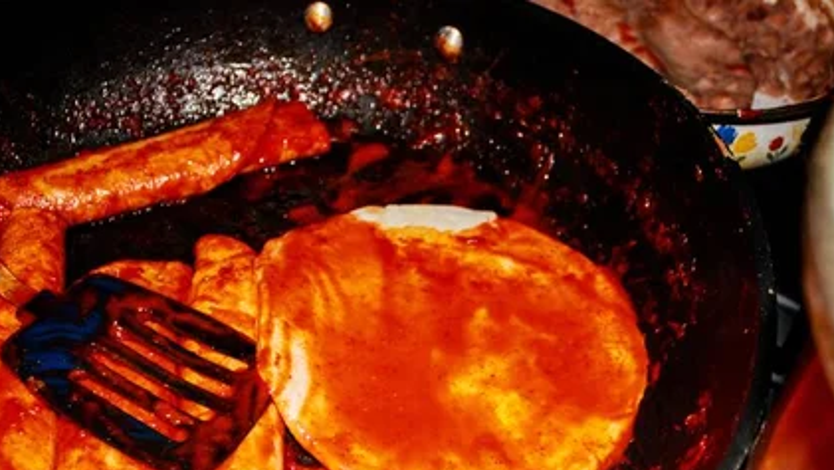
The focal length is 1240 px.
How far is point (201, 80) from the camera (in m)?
0.520
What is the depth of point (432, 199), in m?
0.504
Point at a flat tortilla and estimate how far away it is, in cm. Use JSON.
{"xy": [448, 353], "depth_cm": 44.3}
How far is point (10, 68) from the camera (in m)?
0.483
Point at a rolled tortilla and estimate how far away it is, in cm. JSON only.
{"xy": [151, 169], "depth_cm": 47.9}
